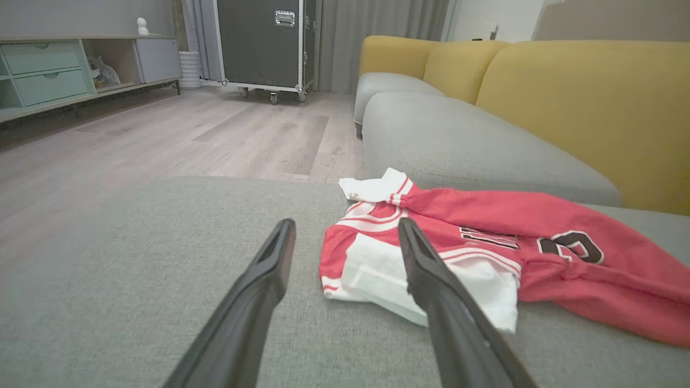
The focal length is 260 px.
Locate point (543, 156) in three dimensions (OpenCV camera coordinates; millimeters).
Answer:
(510, -131, 668)

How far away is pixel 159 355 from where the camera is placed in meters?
0.163

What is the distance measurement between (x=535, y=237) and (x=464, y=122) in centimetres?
71.4

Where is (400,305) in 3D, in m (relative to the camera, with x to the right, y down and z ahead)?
(0.040, 0.072, 0.192)

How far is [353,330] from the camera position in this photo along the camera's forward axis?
18.5cm

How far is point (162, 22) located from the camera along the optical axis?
251.4 cm

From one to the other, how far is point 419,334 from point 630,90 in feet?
3.014

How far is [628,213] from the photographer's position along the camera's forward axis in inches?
16.10

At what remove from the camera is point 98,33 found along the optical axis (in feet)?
6.141

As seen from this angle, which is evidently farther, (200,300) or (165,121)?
(165,121)

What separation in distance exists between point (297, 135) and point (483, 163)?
1.354 m

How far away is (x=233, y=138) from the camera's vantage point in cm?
157.2

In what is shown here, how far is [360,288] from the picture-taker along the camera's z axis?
0.196 metres

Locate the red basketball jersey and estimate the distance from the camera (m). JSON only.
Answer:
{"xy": [485, 215], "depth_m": 0.289}

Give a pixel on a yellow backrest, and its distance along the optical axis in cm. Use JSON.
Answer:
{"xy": [582, 108], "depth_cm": 78.7}

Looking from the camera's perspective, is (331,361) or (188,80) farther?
(188,80)

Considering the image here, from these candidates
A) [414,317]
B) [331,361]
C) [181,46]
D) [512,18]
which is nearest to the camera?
[331,361]

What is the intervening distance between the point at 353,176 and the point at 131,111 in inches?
70.91

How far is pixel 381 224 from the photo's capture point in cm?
28.5

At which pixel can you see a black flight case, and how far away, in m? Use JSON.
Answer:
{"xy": [264, 43], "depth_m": 2.166}
